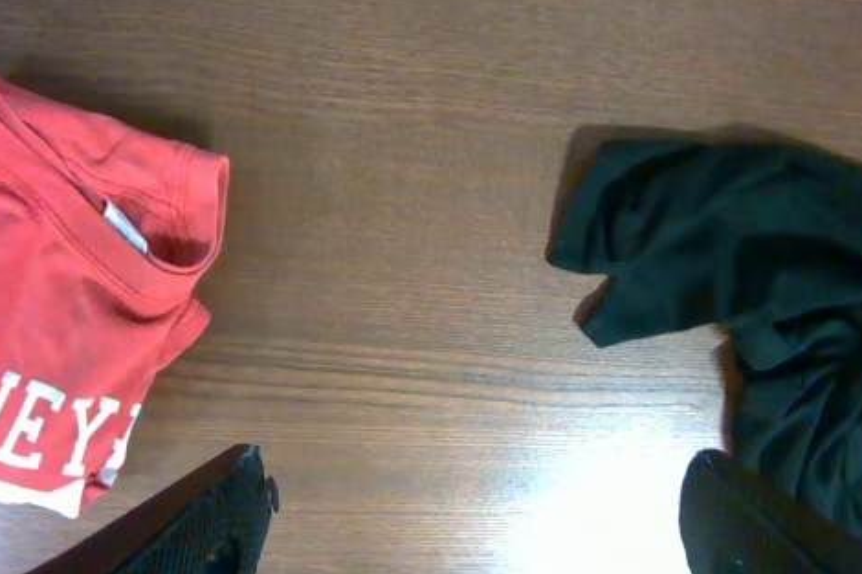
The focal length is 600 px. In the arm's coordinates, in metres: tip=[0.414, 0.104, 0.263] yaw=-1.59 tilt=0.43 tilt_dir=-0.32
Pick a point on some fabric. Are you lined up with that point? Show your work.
Fabric: pixel (44, 316)
Where the gripper would land: (413, 311)
Error right in the image ≈ -0.184 m
Error up in the image ≈ 0.002 m
Image right, in the arm's axes = (cos(yaw), sin(yaw)) = (cos(-1.59), sin(-1.59)) = (-0.019, -1.000)
Image up, in the arm's axes = (-sin(yaw), cos(yaw)) = (1.000, -0.019)
Move = error right × image right + error up × image up = -0.184 × (-0.019, -1.000) + 0.002 × (1.000, -0.019) = (0.005, 0.184) m
Goal = tip + move = (0.414, 0.104) + (0.005, 0.184) = (0.419, 0.288) m
Length of the move = √(0.005² + 0.184²) = 0.184 m
Lined up (within 0.02 m)? 0.184 ≥ 0.02, so no
